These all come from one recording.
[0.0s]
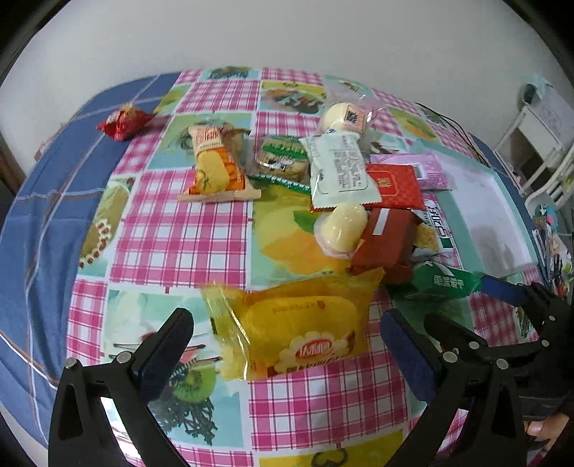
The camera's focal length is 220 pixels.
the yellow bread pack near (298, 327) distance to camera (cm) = 11
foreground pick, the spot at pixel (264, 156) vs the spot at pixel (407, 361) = spot at pixel (407, 361)
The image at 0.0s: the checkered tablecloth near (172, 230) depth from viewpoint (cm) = 17
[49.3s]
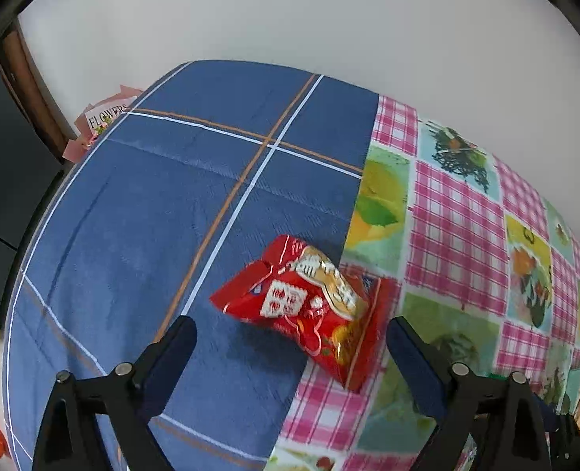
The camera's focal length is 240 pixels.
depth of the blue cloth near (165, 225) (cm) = 17
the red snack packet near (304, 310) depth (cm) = 11
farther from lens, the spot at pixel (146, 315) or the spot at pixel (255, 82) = spot at pixel (255, 82)
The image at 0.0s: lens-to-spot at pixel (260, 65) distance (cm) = 35
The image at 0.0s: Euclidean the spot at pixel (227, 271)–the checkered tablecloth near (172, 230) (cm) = 6
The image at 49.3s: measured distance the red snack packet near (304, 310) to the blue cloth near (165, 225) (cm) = 12
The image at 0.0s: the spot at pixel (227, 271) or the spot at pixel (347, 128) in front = spot at pixel (227, 271)
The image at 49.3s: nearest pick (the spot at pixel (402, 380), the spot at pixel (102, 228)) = spot at pixel (402, 380)
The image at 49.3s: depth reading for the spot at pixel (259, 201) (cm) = 18
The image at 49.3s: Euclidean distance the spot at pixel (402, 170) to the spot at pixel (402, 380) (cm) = 17
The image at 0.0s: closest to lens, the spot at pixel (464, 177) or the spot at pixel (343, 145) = spot at pixel (343, 145)
